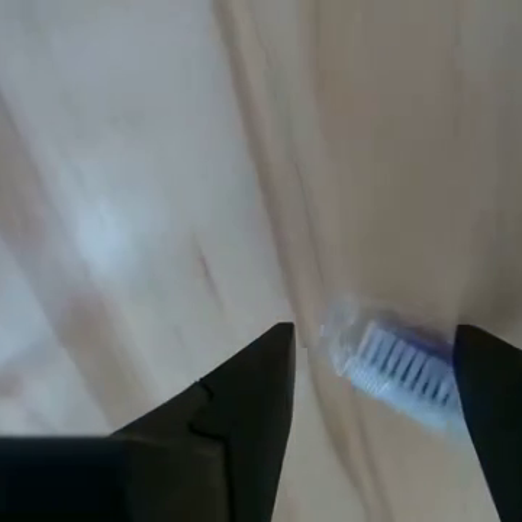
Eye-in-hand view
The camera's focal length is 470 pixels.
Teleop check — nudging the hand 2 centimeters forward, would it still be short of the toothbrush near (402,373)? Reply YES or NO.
NO
